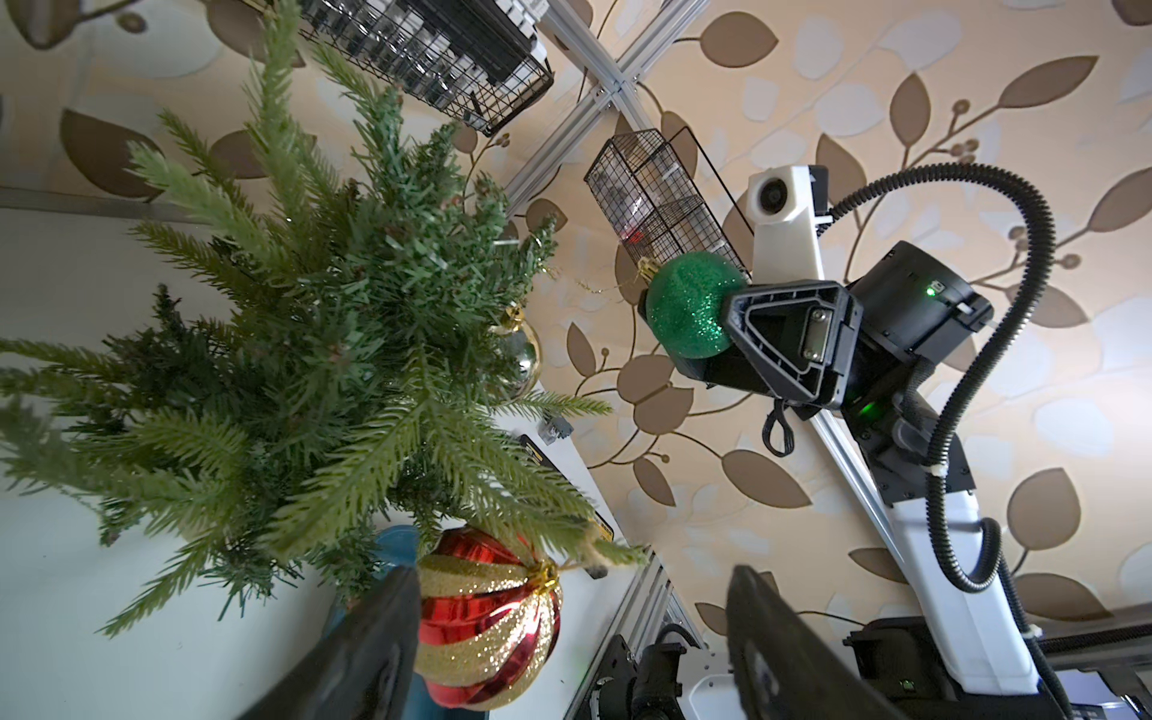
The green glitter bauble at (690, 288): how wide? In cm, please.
4.3 centimetres
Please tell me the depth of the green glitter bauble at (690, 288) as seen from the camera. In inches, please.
8.9 inches
